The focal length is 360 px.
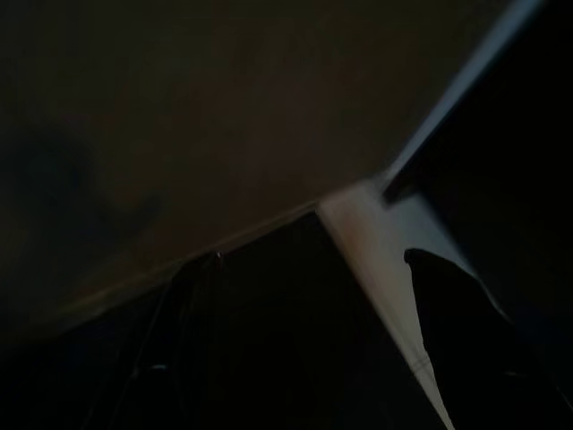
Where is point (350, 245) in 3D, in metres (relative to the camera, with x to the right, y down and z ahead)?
(0.161, 0.094, 0.899)

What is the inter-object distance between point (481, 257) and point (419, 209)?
0.196 m

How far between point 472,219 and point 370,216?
0.785ft

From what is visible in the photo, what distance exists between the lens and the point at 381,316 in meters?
0.836

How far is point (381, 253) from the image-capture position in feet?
2.968

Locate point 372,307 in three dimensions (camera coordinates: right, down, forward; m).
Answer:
(0.203, 0.234, 0.841)

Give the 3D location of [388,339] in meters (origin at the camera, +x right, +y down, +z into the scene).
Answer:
(0.233, 0.300, 0.818)

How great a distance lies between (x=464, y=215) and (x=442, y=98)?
28.3 centimetres

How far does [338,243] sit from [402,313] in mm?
222

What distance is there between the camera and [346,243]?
0.899 meters

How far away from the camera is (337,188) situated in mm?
917

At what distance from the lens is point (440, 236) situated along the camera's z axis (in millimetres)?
948

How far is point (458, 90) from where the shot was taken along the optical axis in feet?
2.390

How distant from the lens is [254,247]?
853 millimetres

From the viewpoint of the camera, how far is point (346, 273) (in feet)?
2.839

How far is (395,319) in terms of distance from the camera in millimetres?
839

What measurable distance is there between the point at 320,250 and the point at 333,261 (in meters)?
0.040
